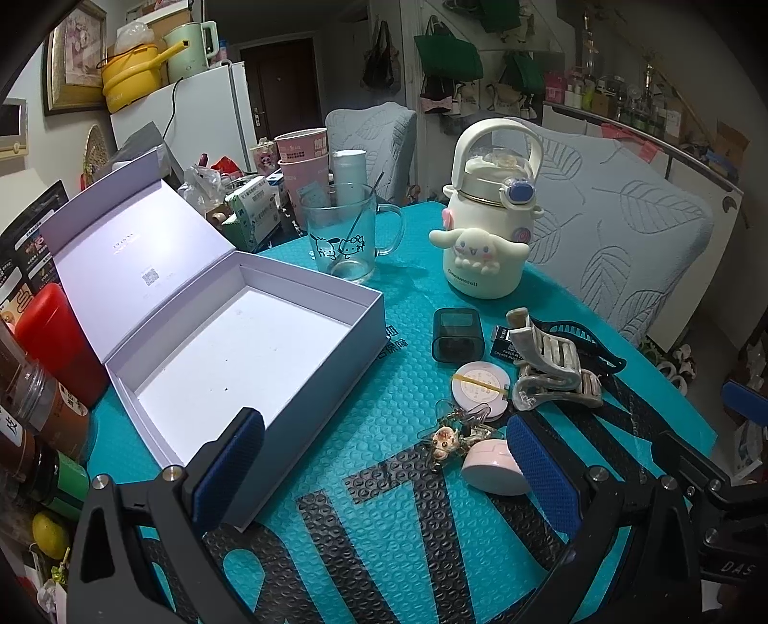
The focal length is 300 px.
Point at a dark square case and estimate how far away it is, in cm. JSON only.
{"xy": [455, 333], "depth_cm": 24.3}
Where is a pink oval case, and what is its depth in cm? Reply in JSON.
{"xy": [495, 466], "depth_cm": 15.3}
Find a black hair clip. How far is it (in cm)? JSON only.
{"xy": [589, 340], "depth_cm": 21.7}
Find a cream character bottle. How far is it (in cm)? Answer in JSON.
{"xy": [489, 234], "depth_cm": 25.1}
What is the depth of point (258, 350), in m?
0.286
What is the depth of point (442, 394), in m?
0.242
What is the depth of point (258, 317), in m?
0.322
